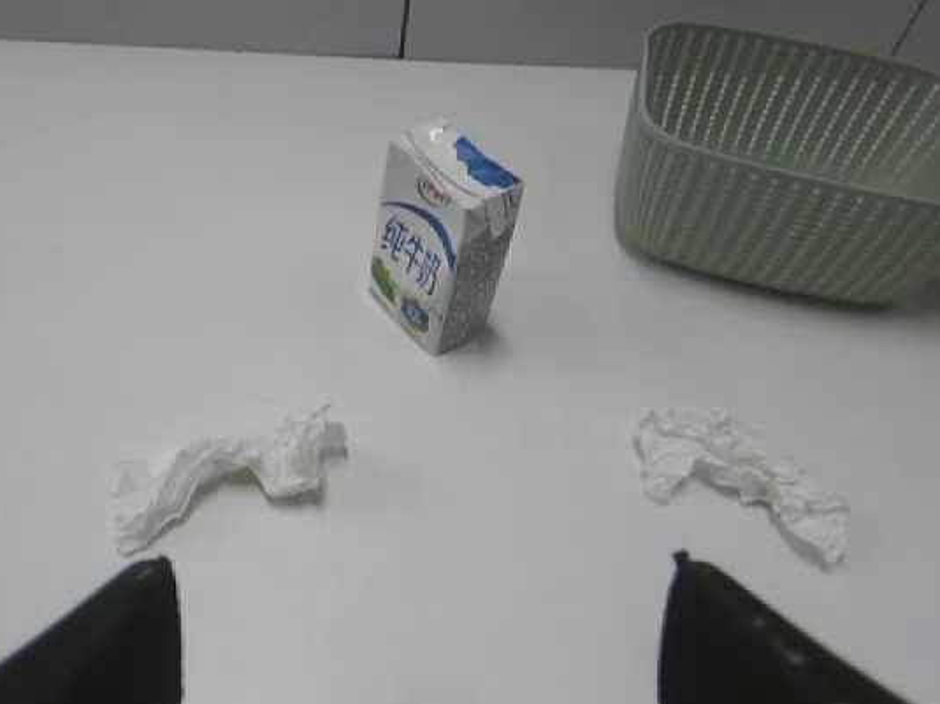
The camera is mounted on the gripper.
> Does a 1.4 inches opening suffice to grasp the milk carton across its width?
Nope.
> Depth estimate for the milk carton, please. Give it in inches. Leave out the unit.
16.2
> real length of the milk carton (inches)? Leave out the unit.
4.4
